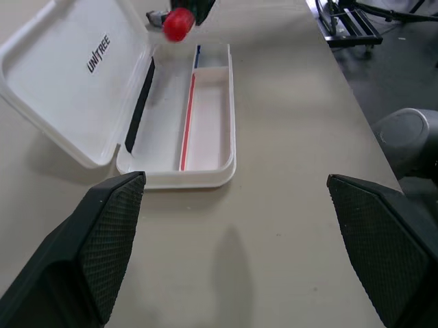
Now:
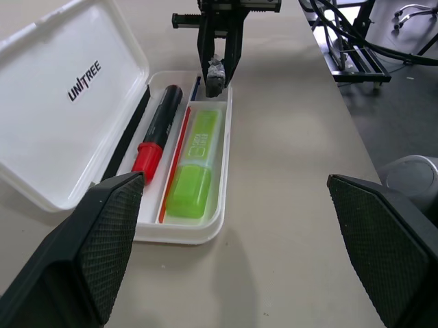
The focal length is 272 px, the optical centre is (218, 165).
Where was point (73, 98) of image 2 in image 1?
[92, 70]
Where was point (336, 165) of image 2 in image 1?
[331, 114]
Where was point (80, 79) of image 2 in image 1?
[95, 52]
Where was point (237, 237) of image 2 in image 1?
[249, 179]
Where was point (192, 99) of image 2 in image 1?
[195, 66]
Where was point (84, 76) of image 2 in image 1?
[97, 49]
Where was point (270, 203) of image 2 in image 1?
[275, 150]
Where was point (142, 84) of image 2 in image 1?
[147, 56]
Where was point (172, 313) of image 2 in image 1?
[201, 240]
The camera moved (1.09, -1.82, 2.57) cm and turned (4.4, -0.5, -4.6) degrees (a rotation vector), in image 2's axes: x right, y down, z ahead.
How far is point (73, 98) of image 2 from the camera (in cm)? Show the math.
Same point in image 1: (92, 70)
Lens distortion: small
With the camera's turn undone = (92, 70) rotated by (-4.4, 0.5, 4.6) degrees = (105, 84)
Disparity in x = 105 - 73 = 32 px
Pixels from centre = 105 - 218 = -113 px
Depth = (focal length · move right - pixels from centre · move ahead) / disparity = (272 · 1.09 - (-113) · 2.57) / 32 = (296.48 - (-290.41)) / 32 = 586.89 / 32 = 18.3 cm
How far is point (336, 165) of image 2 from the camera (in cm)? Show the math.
Same point in image 1: (331, 114)
Lens distortion: small
With the camera's turn undone = (331, 114) rotated by (-4.4, 0.5, 4.6) degrees = (336, 144)
Disparity in y = 144 - 165 = -21 px
Pixels from centre = 144 - 165 = -21 px
Depth = (focal length · move down - pixels from centre · move ahead) / disparity = (272 · (-1.82) - (-21) · 2.57) / (-21) = (-495.04 - (-53.97)) / (-21) = -441.07 / (-21) = 21.0 cm
